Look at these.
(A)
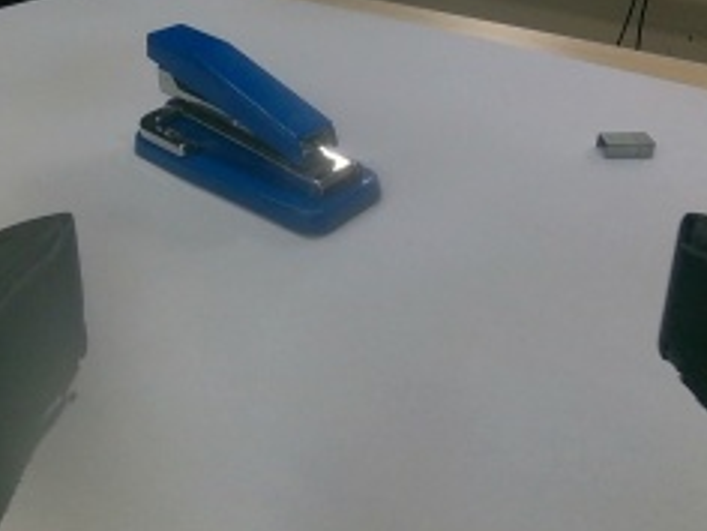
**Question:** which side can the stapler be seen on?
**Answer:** left

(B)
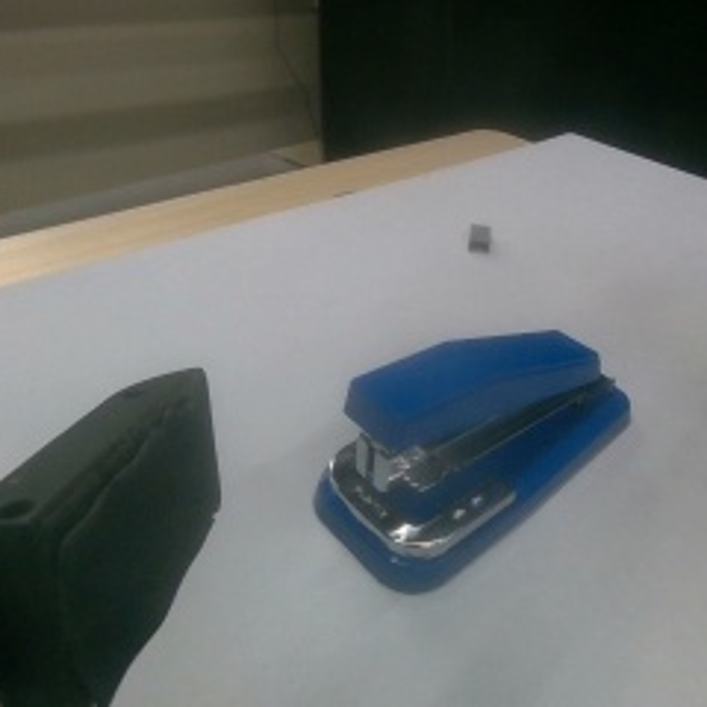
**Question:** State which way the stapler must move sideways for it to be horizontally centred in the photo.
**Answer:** left

